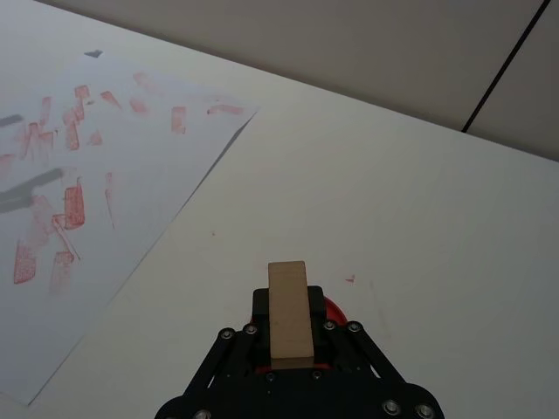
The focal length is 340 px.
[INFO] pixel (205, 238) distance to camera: 25.6cm
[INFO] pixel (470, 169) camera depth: 33.6cm
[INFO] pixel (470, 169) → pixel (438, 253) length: 11.7cm
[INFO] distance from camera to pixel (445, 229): 28.6cm
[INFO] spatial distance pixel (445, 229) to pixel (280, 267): 18.7cm
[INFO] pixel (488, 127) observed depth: 37.8cm
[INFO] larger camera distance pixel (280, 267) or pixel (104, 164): pixel (104, 164)
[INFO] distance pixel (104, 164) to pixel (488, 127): 39.3cm
